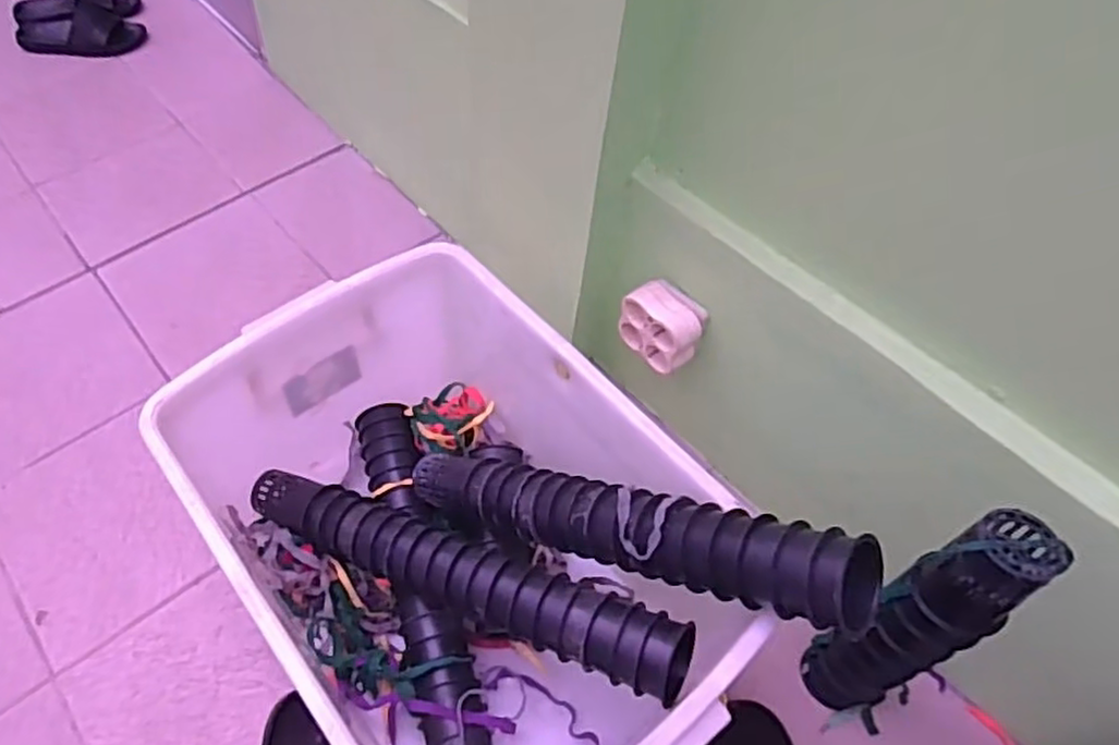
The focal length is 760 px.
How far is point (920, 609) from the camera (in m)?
0.709
